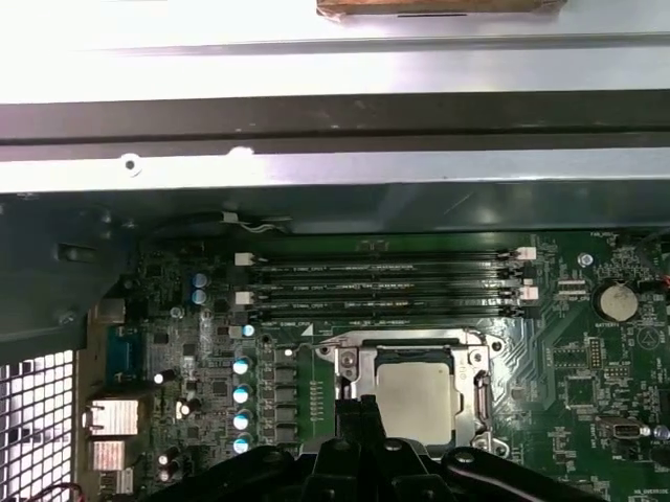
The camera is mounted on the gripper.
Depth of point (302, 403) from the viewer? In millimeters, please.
226 mm

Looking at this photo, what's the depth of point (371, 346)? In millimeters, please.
223 mm

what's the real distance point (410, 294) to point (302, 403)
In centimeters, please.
8.4 cm

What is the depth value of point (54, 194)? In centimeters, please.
8.7 cm

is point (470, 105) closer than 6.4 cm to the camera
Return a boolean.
False

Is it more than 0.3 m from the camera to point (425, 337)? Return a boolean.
False

